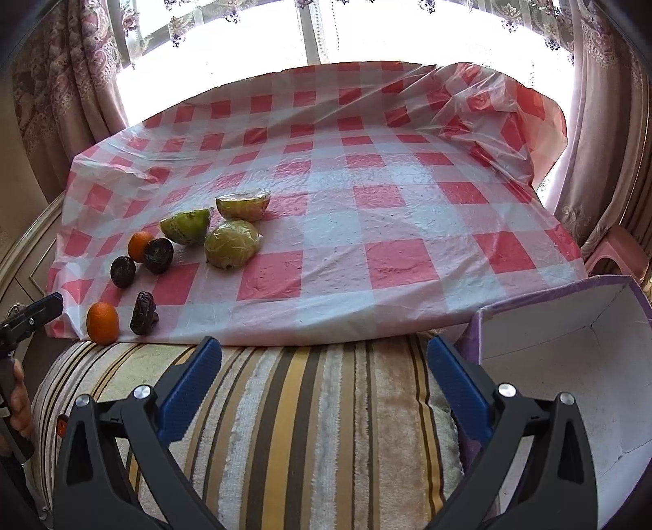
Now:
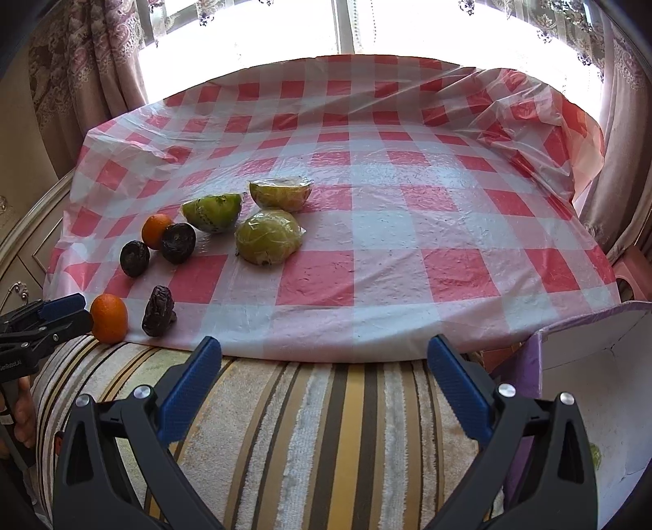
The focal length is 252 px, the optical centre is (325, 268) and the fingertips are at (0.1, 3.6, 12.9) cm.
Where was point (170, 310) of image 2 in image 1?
[152, 311]
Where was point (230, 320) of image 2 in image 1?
[200, 316]
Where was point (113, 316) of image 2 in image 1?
[107, 319]
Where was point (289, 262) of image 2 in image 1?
[249, 264]
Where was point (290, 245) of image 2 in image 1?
[249, 249]
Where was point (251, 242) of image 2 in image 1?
[215, 250]
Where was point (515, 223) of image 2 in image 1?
[465, 211]
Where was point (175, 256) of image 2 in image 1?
[156, 267]
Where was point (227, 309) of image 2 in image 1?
[198, 307]
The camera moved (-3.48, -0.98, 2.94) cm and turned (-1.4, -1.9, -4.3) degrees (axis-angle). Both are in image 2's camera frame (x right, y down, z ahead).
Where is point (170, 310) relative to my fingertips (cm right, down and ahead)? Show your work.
Match in image 1: (152, 311)
Lens distortion: large, but it mostly cancels out here
With the camera's turn undone = (152, 311) rotated by (1.4, 1.9, 4.3) degrees = (162, 291)
Parallax in y = 291 − 310 = -19 px
Pixels from centre = 291 − 268 = 23 px
Depth = (focal length × move down − pixels from centre × move ahead) ÷ parallax = (252 × (-0.98) − 23 × 2.94) ÷ (-19) = (-246.96 − 67.62) ÷ (-19) = -314.58 ÷ (-19) = 16.6 cm
Right of the camera ≈ -11.9 cm
Down from the camera ≈ 3.2 cm
Offset = (right, down, depth) − fingertips = (-11.9, 3.2, 16.6) − (0.1, 3.6, 12.9) = (-12.0, -0.4, 3.7) cm
Between the fingers? no
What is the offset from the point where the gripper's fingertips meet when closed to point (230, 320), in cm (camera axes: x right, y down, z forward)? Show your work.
Match in image 1: (200, 316)
Lens distortion: too large to triangulate
Depth ≈ 17.2 cm
Right of the camera ≈ -6.9 cm
Down from the camera ≈ 3.8 cm
Offset = (right, down, depth) − fingertips = (-6.9, 3.8, 17.2) − (0.1, 3.6, 12.9) = (-7.0, 0.2, 4.3) cm
Between the fingers? no
